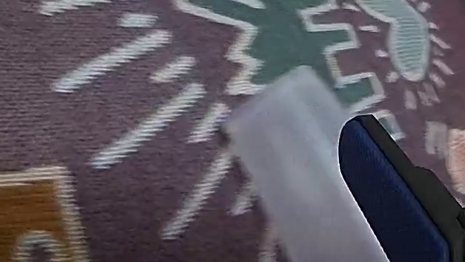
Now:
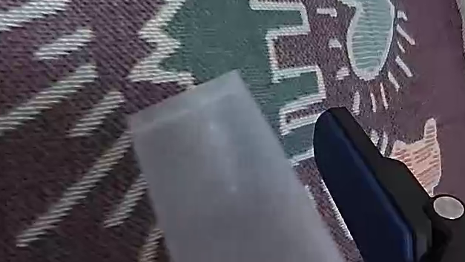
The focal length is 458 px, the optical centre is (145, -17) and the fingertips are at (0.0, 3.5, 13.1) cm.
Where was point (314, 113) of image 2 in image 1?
[378, 111]
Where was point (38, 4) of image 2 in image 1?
[146, 39]
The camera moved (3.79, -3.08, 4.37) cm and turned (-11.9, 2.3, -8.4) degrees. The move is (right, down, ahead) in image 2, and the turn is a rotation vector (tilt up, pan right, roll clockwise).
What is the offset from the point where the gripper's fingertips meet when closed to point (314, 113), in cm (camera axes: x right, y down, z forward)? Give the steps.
Same point in image 1: (378, 111)
Lens distortion: too large to triangulate
Depth by eye ≈ 26.9 cm
Right of the camera ≈ 10.8 cm
Down from the camera ≈ 8.3 cm
Offset = (right, down, depth) - fingertips = (10.8, 8.3, 26.9) - (0.0, 3.5, 13.1) = (10.8, 4.8, 13.8) cm
Between the fingers? no
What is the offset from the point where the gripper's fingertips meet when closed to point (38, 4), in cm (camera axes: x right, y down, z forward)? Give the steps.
Same point in image 1: (146, 39)
Lens distortion: small
Corrected for the turn = (146, 39) rotated by (11.9, -2.3, 8.4) degrees = (126, -58)
Shift in x = 126 - 38 = 88 px
Pixels from centre = 126 - 145 = -19 px
Depth = (focal length × move right - pixels from centre × move ahead) / shift = (458 × 3.79 - (-19) × 4.37) / 88 = (1735.82 - (-83.03)) / 88 = 1818.85 / 88 = 20.7 cm
Right of the camera ≈ -5.0 cm
Down from the camera ≈ 0.9 cm
Offset = (right, down, depth) - fingertips = (-5.0, 0.9, 20.7) - (0.0, 3.5, 13.1) = (-5.0, -2.6, 7.6) cm
Between the fingers? no
